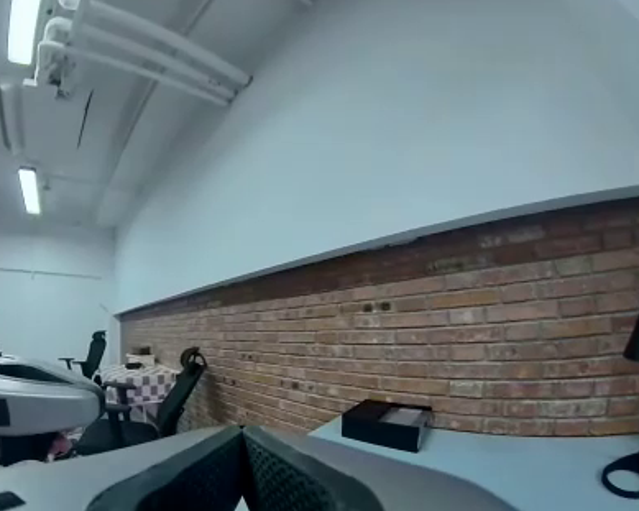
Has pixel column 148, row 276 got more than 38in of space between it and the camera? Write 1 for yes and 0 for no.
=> 1
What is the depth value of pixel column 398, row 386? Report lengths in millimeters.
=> 861mm.
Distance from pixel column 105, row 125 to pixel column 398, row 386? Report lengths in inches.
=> 124.8in.
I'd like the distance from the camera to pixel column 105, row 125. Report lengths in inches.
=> 71.9in.
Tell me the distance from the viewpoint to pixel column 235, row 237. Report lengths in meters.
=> 1.364m.
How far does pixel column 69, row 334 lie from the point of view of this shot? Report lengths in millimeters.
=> 2495mm.
